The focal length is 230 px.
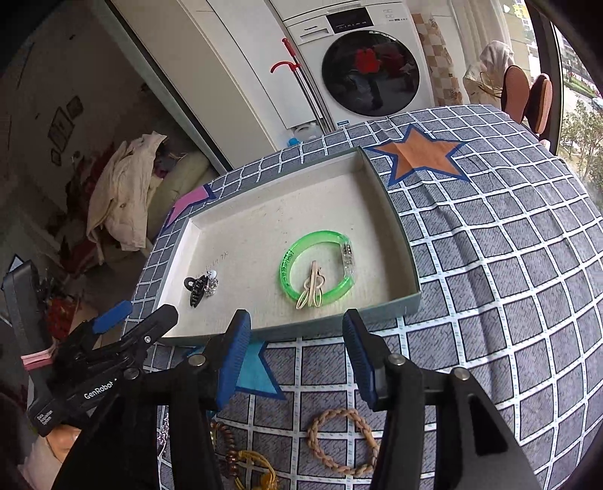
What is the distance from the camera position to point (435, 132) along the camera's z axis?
10.70 inches

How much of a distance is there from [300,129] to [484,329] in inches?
53.46

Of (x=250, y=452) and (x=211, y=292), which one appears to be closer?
(x=250, y=452)

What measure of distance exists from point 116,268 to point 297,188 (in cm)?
144.9

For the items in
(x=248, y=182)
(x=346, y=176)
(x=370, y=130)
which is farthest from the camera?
(x=248, y=182)

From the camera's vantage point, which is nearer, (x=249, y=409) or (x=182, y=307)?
(x=249, y=409)

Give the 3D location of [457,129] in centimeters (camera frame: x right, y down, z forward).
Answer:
(25.6, -20.2, 25.8)

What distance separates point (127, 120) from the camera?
114.4 cm

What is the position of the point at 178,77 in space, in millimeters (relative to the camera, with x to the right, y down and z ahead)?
(-507, -784, 687)

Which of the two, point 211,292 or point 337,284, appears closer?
point 337,284

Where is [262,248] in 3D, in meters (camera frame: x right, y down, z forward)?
(-0.039, -0.010, 0.275)

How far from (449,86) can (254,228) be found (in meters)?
1.332

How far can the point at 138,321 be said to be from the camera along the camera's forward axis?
1.060 feet

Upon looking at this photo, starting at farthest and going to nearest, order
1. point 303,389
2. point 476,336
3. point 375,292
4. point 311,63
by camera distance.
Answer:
1. point 311,63
2. point 375,292
3. point 303,389
4. point 476,336

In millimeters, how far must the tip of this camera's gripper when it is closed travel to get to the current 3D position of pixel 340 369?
69

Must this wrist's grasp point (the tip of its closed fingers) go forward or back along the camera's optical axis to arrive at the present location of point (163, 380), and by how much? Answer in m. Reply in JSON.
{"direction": "back", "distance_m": 0.061}

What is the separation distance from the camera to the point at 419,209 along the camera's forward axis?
214 mm

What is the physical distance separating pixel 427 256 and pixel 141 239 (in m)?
1.123

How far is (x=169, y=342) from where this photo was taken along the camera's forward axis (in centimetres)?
23.0

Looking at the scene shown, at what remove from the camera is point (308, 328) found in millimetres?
172

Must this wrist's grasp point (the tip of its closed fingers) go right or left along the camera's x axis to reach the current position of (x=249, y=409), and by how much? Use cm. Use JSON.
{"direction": "left", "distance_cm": 4.1}

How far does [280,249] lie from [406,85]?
1177mm

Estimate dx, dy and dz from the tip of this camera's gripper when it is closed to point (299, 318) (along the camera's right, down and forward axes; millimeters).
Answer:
(2, 18, 73)

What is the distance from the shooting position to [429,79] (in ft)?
2.536

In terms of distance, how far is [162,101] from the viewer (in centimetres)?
78.9

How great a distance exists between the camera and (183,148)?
1.085 metres

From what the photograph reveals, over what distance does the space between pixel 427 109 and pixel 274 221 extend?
349 mm
